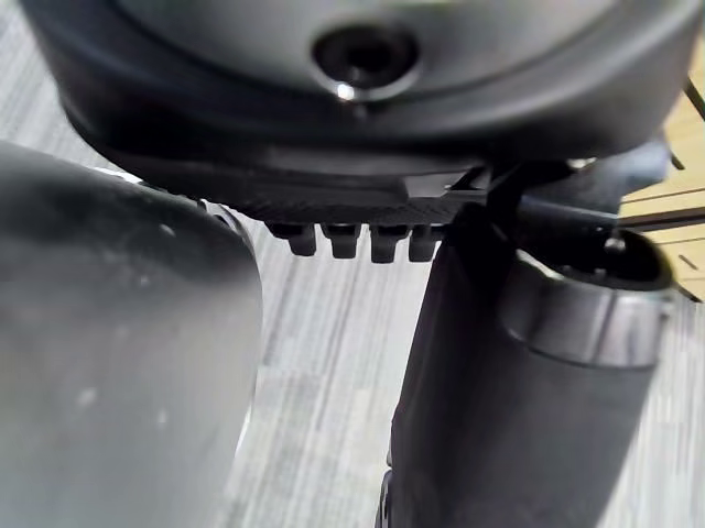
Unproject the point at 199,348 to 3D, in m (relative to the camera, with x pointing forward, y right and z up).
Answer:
(0.154, -0.078, -0.031)

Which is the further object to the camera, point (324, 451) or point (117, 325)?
point (324, 451)

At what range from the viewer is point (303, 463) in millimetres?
673

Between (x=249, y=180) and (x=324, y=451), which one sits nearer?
(x=249, y=180)

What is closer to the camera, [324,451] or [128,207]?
[128,207]

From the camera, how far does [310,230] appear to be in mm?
122

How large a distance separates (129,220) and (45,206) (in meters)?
0.026

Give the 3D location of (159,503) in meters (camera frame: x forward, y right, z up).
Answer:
(0.142, -0.090, -0.096)

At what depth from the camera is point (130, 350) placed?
12.1 cm

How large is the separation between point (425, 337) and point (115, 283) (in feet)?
0.362

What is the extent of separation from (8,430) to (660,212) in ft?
4.549

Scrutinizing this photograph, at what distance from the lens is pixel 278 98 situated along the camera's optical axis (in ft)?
0.153

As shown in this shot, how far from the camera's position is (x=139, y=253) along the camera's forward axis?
0.404ft

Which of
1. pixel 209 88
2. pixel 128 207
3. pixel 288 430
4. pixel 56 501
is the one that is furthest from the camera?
pixel 288 430

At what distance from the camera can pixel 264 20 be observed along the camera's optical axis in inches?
1.56

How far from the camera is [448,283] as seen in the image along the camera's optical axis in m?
0.063

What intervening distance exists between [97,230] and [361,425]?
2.355ft

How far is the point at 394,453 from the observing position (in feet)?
0.252

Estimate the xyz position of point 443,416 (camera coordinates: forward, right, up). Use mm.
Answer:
(60, 14, -24)

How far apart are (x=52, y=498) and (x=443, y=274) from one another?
0.133 metres

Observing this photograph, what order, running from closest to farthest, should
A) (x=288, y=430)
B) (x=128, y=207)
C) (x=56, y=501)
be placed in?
(x=56, y=501), (x=128, y=207), (x=288, y=430)

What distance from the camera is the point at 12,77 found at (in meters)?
0.444

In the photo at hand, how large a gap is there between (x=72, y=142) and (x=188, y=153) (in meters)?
0.619
